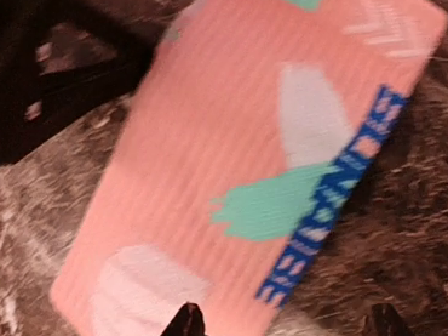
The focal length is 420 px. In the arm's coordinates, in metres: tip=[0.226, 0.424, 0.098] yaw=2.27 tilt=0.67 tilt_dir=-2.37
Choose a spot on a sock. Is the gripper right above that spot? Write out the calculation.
Sock: at (268, 101)
Going straight down, the gripper lands at: (300, 264)
Offset right in the image ≈ -0.011 m
Offset up in the image ≈ 0.057 m
Image right, in the arm's axes = (cos(yaw), sin(yaw)) = (cos(2.27), sin(2.27)) = (-0.644, 0.765)
Image up, in the arm's axes = (-sin(yaw), cos(yaw)) = (-0.765, -0.644)
Move = offset right × image right + offset up × image up = -0.011 × (-0.644, 0.765) + 0.057 × (-0.765, -0.644) = (-0.037, -0.045) m
Target = tip + move = (0.226, 0.424) + (-0.037, -0.045) = (0.189, 0.379) m
Length of the move = √((-0.037)² + (-0.045)²) = 0.058 m
Lined up (within 0.02 m)? 0.058 ≥ 0.02, so no
